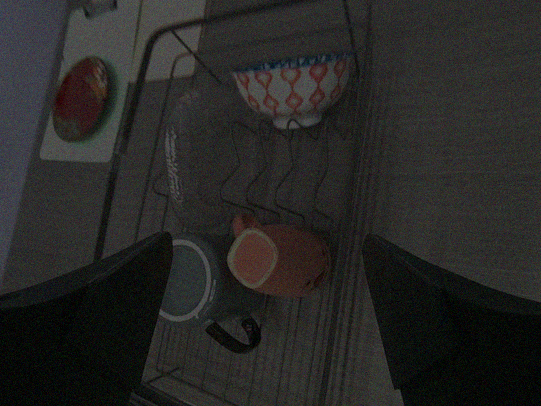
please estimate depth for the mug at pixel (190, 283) Somewhere near 28.4 cm.
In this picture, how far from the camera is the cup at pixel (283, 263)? Roughly 25.3 cm from the viewpoint.
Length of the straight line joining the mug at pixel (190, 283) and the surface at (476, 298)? It's about 24.3 cm.
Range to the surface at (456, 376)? The camera is 7.4 cm from the surface at (456, 376).
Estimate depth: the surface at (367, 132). The surface at (367, 132) sits about 34.7 cm away.
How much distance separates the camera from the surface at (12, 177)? Estimated at 65.7 cm.
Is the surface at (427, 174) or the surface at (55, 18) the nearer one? The surface at (427, 174), I think.
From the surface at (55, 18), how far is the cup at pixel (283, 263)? That's roughly 79.6 cm.
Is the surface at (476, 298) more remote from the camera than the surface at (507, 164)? no
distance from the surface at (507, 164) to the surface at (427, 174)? About 6.4 cm apart.
